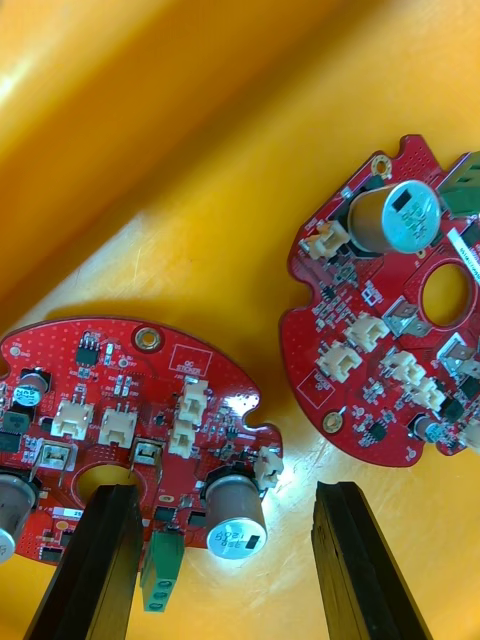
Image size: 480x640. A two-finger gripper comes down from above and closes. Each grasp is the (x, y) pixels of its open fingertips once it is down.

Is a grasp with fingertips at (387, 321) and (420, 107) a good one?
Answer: Yes

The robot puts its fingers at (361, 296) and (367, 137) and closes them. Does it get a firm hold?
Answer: Yes

